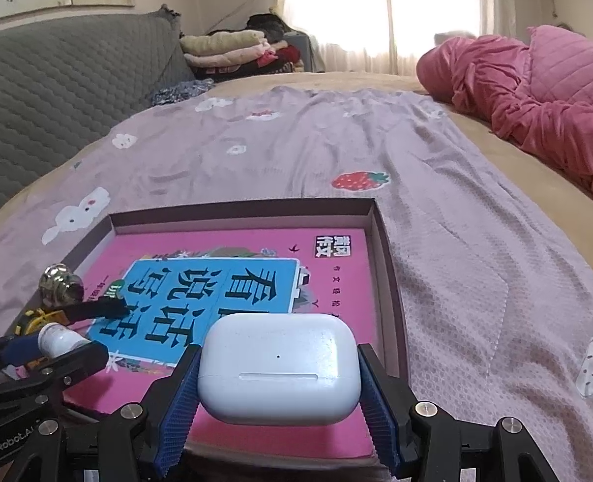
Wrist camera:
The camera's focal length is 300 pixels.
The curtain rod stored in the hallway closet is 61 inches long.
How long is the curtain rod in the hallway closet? The curtain rod is 61 inches long.
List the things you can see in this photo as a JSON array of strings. ["white earbud case", "black and blue gripper fingers", "pink and blue box with Chinese characters", "shiny metallic round object", "lavender bed sheet", "pink quilted bedding", "grey quilted headboard", "stack of folded fabrics", "window with curtains"]
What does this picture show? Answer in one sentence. A gripper holds a white earbud case in front of a pink and blue box with Chinese characters on it, on a bed.
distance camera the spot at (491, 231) 10.6 inches.
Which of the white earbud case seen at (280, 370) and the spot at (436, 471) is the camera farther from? The white earbud case seen at (280, 370).
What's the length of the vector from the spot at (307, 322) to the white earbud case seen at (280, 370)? 0.9 inches.
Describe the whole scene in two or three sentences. A gripper with blue-lined fingers holds a glossy white case over a bed covered with a lavender sheet that has a strawberry and white cartoon shapes on it. Behind the case is a dark-edged box with a pink and blue face and large Chinese characters. Further back are a grey quilted headboard, a stack of folded fabrics, pink quilted bedding and a bright window.
